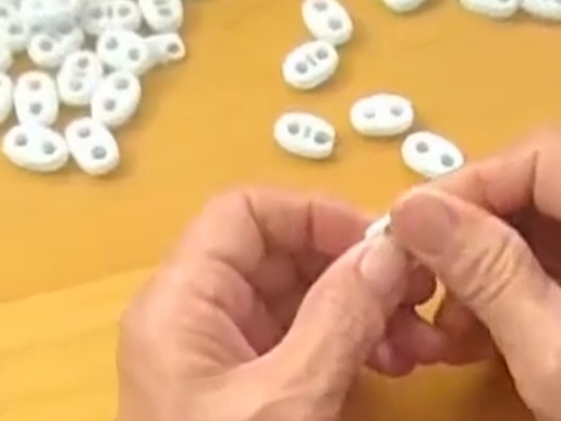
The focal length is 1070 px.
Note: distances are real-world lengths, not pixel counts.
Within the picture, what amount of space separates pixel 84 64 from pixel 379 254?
14.8cm

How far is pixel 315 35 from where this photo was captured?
40.3cm

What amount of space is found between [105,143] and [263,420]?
146 mm

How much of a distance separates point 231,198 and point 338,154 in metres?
0.095

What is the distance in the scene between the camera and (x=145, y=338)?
27.4 centimetres

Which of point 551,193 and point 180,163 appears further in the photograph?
point 180,163

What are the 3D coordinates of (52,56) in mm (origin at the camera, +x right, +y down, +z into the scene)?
(-83, -56, 386)

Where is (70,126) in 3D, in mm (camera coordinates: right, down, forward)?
(-74, -29, 373)

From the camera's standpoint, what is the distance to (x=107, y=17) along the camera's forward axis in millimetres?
397

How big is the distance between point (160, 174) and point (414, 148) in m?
0.091

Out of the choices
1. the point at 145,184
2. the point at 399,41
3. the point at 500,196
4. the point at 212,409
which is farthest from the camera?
the point at 399,41

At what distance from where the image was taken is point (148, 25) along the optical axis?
400 mm

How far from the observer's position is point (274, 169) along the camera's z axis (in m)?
0.380

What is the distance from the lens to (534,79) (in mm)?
407

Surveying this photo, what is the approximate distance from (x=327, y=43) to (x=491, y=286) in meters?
0.149

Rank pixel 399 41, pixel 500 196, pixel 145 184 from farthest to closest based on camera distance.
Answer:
1. pixel 399 41
2. pixel 145 184
3. pixel 500 196

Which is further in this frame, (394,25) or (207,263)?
(394,25)

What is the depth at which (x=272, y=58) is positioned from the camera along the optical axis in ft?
1.314

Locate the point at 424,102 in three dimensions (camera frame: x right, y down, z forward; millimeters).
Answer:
(53, -40, 397)

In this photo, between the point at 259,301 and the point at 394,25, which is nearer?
the point at 259,301

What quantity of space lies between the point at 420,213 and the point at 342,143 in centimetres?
9.6

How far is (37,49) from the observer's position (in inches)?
15.26

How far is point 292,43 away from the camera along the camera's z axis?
1.324ft
